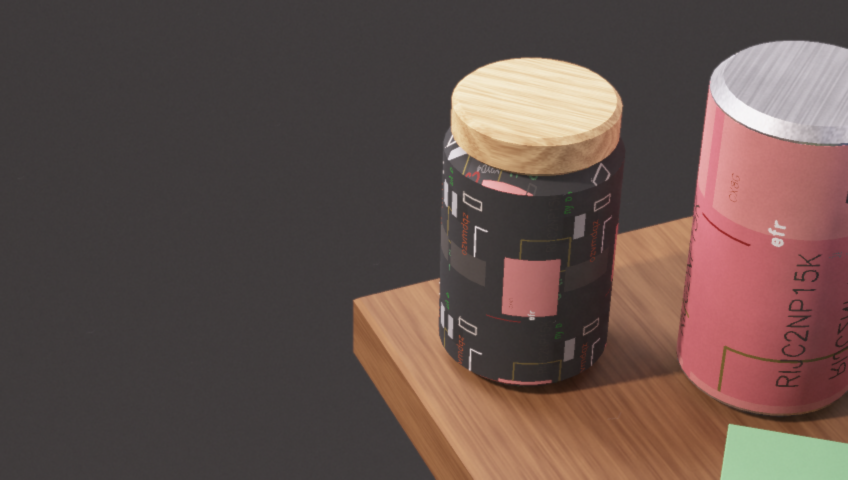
From the lens, the spot at (525, 97) is about 59.7 cm away.
Measured from the camera, the closer of the can at (771, 234) and the spot at (221, 248) is the can at (771, 234).
The jar at (529, 220) has a depth from the camera of 58.8 cm.
The distance from the camera to the spot at (279, 58) is 217.2 cm.
The spot at (691, 446) appears at a camera distance of 61.2 cm.
